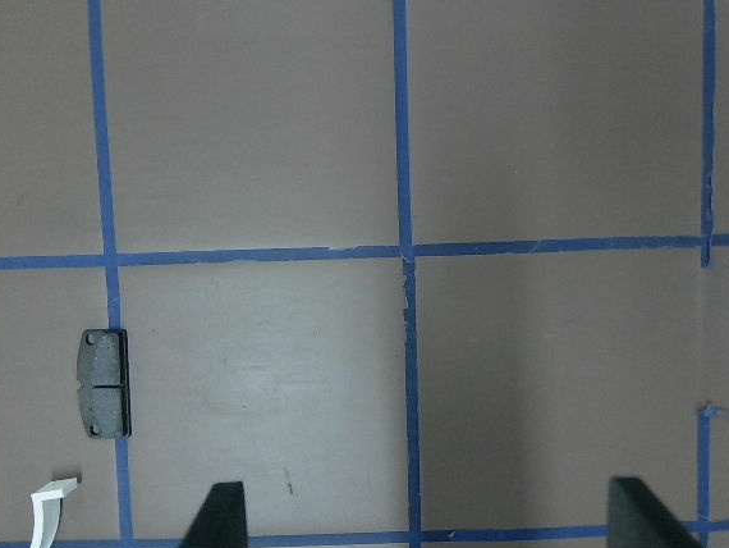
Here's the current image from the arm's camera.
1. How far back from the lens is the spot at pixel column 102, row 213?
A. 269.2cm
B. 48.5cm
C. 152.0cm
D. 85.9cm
B. 48.5cm
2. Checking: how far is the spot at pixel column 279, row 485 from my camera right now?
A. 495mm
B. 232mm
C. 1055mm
A. 495mm
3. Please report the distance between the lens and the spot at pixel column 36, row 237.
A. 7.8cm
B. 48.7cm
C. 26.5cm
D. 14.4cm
B. 48.7cm
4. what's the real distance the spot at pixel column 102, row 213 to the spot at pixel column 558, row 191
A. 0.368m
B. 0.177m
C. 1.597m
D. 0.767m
A. 0.368m
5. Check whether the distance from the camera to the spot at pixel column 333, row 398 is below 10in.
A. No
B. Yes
A. No
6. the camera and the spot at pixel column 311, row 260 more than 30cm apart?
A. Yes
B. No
A. Yes
